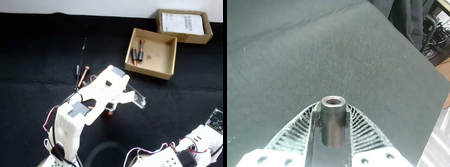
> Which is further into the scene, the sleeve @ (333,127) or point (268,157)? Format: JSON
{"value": "sleeve @ (333,127)"}
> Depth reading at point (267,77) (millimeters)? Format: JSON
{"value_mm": 221}
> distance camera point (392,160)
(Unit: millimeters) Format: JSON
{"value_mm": 74}
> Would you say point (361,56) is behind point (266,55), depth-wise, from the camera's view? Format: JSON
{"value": true}
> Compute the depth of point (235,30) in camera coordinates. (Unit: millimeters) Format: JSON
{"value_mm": 239}
